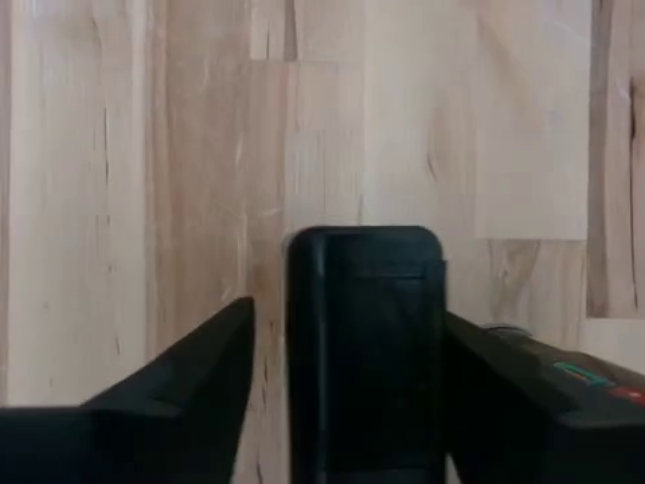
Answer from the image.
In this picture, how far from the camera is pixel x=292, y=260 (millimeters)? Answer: 91 millimeters.
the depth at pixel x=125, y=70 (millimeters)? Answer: The camera is 158 millimeters from pixel x=125, y=70.
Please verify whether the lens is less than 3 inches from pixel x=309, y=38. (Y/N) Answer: N
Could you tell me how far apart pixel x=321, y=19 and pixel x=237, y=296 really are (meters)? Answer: The distance is about 0.110 meters.
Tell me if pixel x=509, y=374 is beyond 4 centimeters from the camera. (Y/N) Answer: Y
